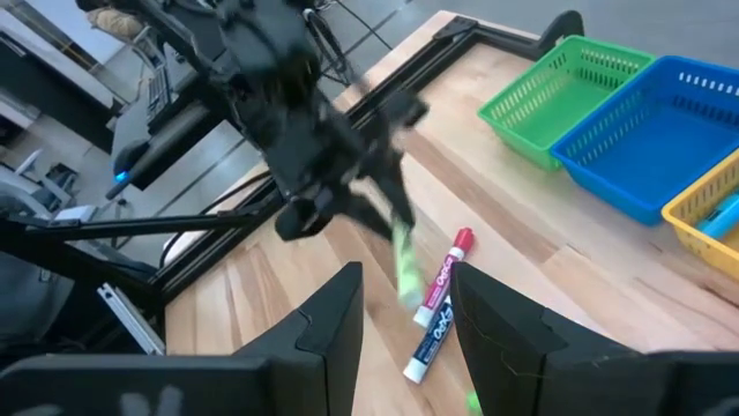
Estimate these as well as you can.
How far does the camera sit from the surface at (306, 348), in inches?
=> 2.4 inches.
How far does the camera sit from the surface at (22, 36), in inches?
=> 128.7 inches.
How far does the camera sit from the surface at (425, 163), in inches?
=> 21.2 inches.
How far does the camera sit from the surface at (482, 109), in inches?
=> 17.9 inches.
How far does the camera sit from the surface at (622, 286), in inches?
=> 12.9 inches.
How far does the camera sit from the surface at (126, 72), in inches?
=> 167.9 inches.
